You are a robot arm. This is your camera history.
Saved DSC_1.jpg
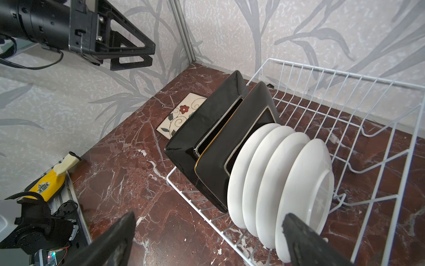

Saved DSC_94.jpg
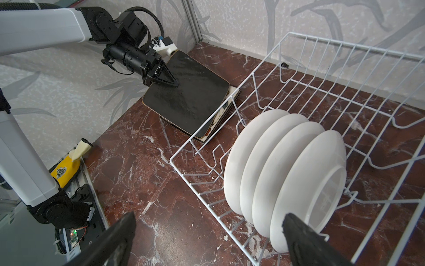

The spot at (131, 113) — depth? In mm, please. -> 631
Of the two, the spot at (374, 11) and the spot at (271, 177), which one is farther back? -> spot at (374, 11)
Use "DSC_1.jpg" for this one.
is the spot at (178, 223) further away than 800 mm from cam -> No.
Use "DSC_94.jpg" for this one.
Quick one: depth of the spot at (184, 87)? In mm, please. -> 465
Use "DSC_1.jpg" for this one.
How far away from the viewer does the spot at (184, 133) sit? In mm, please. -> 249
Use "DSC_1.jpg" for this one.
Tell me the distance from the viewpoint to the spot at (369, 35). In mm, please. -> 340
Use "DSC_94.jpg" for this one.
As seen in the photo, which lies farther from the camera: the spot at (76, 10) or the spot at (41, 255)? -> spot at (41, 255)
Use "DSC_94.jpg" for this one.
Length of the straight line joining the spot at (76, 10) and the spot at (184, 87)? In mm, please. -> 274
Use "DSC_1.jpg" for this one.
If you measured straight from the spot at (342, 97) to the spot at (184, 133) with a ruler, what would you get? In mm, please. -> 495
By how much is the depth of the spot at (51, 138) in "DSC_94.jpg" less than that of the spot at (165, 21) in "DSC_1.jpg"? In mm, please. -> 99
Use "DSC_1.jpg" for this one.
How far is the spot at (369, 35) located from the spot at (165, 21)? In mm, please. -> 691
